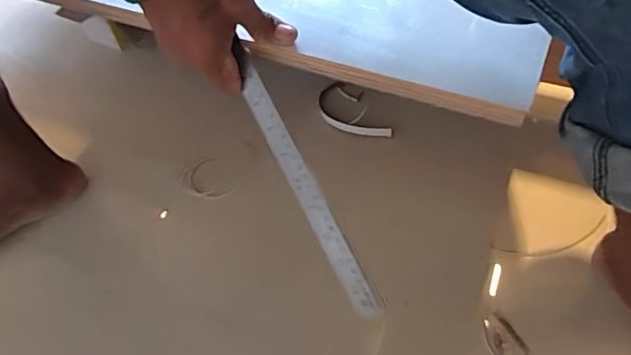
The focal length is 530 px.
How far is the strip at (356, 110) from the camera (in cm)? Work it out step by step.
Endpoints: (333, 81), (382, 139)
True size ≈ 12.3 cm
Apparent size = sqrt((382 - 333)^2 + (139 - 81)^2) = 76 px
Depth = focal length * true size / apparent size = 530 * 12.3 / 76 = 85.8 cm
